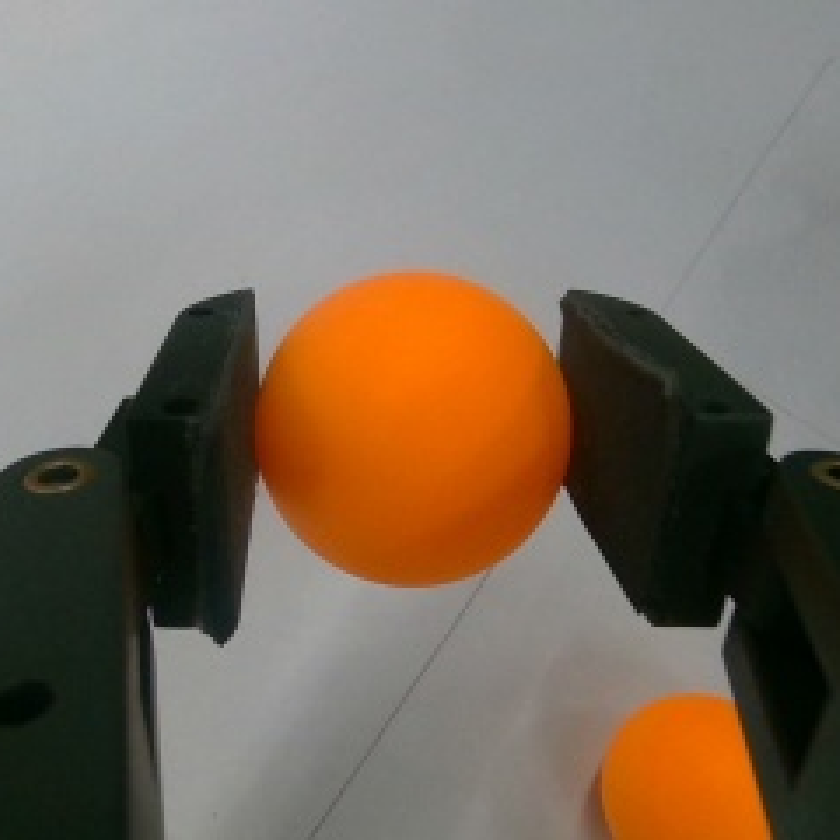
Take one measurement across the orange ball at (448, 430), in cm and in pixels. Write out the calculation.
Physical size: about 4.1 cm
Endpoints: (257, 430), (568, 430)
Size in pixels = 568 - 257 = 311 px
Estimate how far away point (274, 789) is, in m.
0.16
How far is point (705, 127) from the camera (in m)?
0.29
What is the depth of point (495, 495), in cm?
9.1
